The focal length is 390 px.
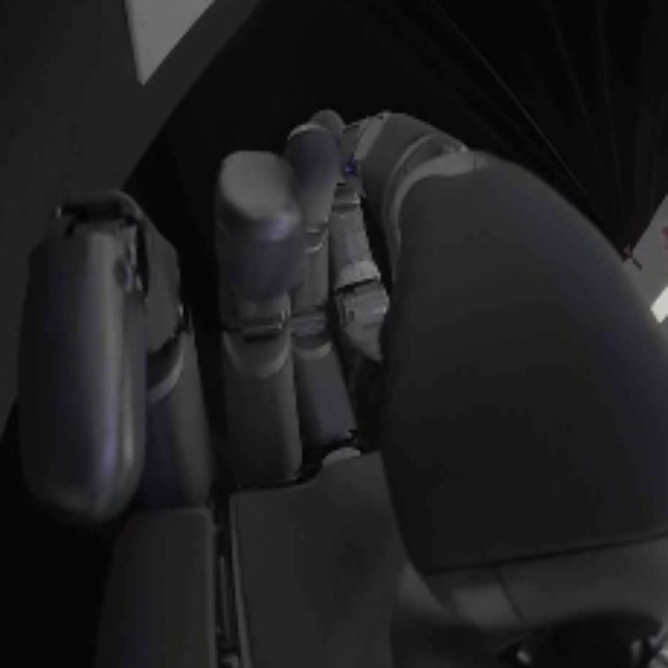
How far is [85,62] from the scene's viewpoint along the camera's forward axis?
0.186 m

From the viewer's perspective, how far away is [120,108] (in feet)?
0.858

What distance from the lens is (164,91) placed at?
31.5 centimetres

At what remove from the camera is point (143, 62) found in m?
0.236

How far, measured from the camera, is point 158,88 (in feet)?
0.983

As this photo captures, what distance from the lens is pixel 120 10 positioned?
18.1cm

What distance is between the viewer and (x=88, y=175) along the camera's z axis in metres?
0.276
